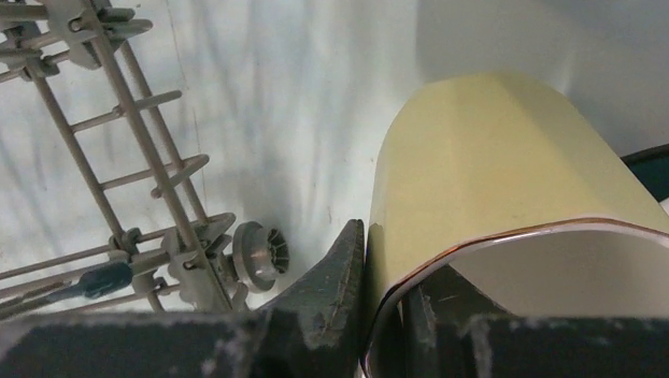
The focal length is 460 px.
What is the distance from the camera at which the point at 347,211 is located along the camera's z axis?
0.25 meters

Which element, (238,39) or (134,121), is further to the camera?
(238,39)

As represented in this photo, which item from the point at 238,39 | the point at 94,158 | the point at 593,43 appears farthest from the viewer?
the point at 94,158

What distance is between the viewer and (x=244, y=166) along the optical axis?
0.813 ft

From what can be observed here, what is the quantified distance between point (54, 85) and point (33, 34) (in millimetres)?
48

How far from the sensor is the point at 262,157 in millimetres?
244

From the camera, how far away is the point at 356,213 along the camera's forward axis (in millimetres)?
246

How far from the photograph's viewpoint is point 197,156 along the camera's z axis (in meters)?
0.23

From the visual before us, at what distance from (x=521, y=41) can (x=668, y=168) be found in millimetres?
84

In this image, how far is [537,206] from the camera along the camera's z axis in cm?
9.4

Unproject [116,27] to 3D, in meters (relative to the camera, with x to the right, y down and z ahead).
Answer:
(-0.072, -0.054, 0.161)

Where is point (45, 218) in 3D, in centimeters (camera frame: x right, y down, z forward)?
(-16.1, 1.6, 27.9)

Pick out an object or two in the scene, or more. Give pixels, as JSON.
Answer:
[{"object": "pale yellow cup", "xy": [496, 163]}]

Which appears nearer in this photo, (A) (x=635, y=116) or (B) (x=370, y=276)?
(B) (x=370, y=276)

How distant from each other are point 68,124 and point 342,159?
139mm

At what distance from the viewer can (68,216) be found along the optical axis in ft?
0.91

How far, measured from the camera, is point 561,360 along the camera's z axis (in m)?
0.03
